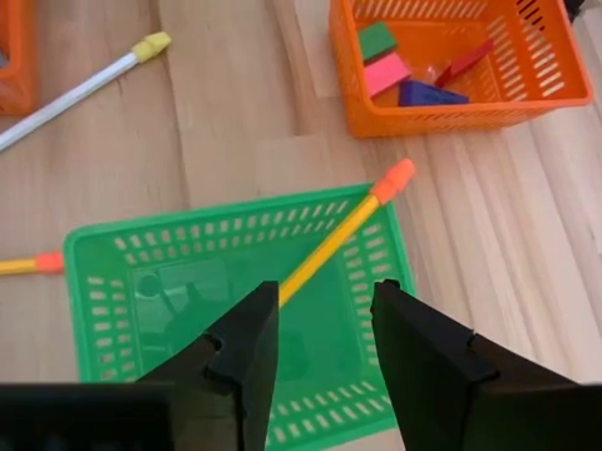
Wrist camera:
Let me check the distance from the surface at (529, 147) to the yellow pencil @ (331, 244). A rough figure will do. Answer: ~20 cm
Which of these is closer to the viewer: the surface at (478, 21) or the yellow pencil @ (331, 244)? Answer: the yellow pencil @ (331, 244)
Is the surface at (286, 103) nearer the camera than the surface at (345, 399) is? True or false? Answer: false
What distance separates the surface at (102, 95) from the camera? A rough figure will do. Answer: ~24 cm
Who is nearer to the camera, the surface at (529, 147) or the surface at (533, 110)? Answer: the surface at (533, 110)
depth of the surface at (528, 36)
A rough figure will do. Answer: ~28 cm
